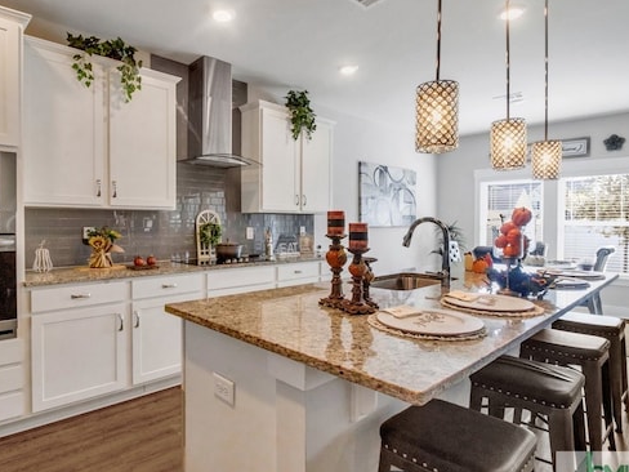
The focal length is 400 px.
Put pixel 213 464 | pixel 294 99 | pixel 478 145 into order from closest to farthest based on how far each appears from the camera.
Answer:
pixel 213 464 → pixel 294 99 → pixel 478 145

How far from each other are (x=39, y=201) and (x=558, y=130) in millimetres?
6504

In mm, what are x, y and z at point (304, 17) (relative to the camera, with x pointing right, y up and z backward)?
(-75, 1527, -2815)

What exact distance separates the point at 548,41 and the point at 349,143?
2.50 metres

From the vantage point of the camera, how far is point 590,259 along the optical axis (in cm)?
593

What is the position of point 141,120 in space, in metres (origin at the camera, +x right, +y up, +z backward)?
(-1.36, 0.90, -3.03)

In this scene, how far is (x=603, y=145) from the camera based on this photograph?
5.76 metres

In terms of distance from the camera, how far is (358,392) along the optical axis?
1.31 m

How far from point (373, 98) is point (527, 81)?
1551 millimetres

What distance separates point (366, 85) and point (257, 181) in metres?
1.57

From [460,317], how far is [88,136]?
8.78 ft

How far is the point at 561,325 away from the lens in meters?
2.61

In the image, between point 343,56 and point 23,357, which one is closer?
point 23,357

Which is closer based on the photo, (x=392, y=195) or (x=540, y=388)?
(x=540, y=388)

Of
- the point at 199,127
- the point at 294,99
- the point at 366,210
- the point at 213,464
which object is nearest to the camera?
the point at 213,464

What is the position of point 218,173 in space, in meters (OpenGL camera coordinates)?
(-0.96, 0.62, -3.92)

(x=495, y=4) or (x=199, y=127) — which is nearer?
(x=495, y=4)

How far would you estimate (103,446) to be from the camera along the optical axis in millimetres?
2192

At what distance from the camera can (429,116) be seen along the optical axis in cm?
181

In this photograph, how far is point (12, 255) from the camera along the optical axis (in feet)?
7.23

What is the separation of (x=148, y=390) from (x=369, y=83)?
3.51 m

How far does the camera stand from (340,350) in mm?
1127

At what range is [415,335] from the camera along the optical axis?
1.28m
